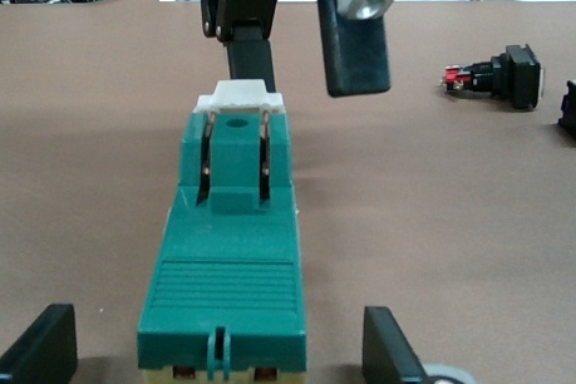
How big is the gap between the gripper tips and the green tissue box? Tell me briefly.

There isn't a green tissue box in this view.

